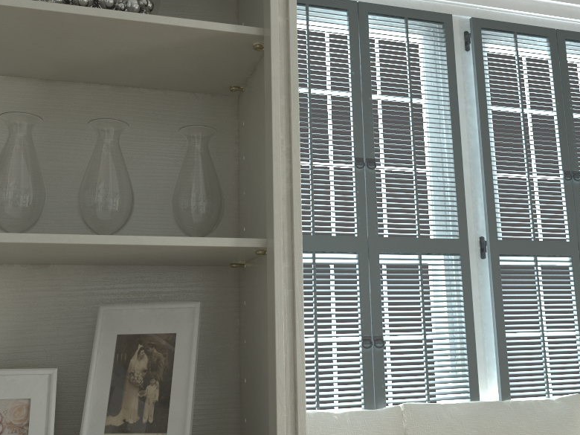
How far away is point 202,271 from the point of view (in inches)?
58.3

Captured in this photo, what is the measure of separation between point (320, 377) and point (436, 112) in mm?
1196

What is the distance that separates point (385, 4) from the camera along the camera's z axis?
2726 millimetres

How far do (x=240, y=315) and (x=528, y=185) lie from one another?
171 centimetres

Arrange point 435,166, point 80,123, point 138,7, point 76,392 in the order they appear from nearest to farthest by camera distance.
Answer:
1. point 138,7
2. point 76,392
3. point 80,123
4. point 435,166

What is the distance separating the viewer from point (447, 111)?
275 cm

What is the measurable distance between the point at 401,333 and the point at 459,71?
3.77ft

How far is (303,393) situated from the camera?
43.6 inches

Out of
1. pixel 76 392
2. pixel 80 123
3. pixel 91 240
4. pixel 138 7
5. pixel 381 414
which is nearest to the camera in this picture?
pixel 91 240

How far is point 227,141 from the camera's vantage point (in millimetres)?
1550

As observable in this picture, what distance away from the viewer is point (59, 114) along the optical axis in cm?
145

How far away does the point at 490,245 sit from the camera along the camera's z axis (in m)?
2.63

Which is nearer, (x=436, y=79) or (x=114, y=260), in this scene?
(x=114, y=260)

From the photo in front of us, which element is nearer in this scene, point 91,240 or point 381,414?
point 91,240

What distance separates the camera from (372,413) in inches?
90.8

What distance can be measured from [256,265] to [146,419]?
1.18 feet

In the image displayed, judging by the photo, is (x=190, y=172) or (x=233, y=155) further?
(x=233, y=155)

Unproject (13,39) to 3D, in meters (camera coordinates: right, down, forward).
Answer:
(-0.53, -0.34, 1.26)

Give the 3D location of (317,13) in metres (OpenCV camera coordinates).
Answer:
(0.11, -0.83, 2.67)

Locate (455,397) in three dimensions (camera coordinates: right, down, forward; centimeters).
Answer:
(62, 68, 248)

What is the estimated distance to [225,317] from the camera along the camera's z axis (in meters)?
1.48

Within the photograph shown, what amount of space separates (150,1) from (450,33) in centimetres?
177

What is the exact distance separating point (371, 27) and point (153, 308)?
6.05ft
